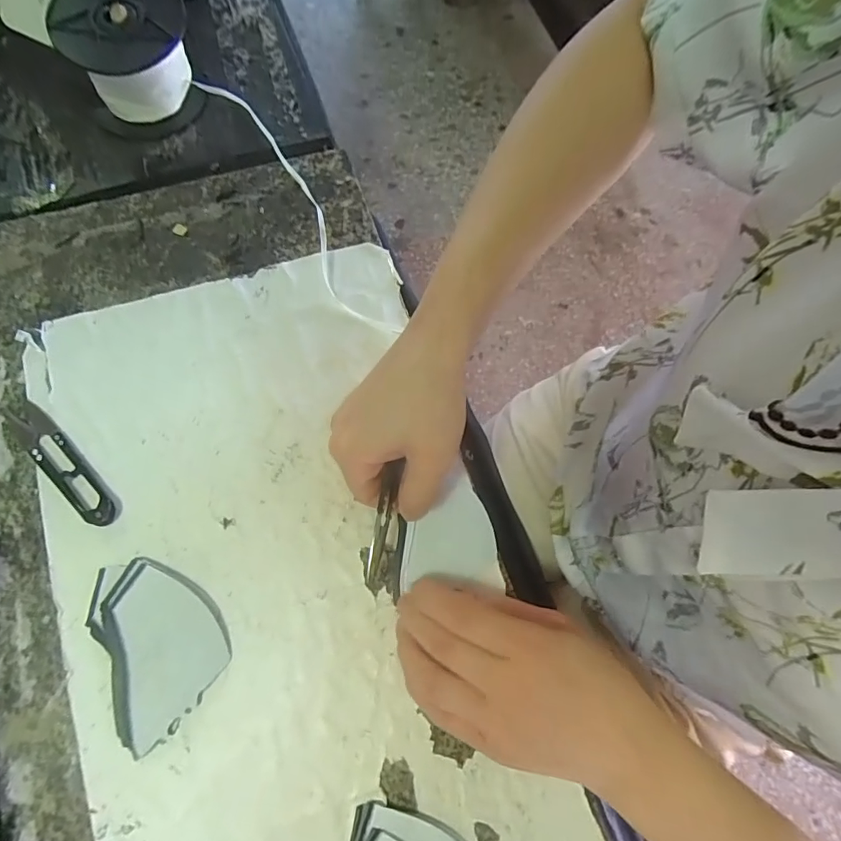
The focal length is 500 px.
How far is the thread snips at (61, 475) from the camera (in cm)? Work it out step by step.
Edges: (7, 409), (106, 527)
Real span: about 9.6 cm
Apparent span = sqrt((106 - 7)^2 + (527 - 409)^2) = 154 px
Depth = focal length * real span / apparent span = 500 * 9.6 / 154 = 31.2 cm
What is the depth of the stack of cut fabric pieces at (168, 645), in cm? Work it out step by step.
Edges: (108, 566), (158, 745)
Real span: about 10.5 cm
Apparent span = sqrt((158 - 108)^2 + (745 - 566)^2) = 186 px
Depth = focal length * real span / apparent span = 500 * 10.5 / 186 = 28.2 cm
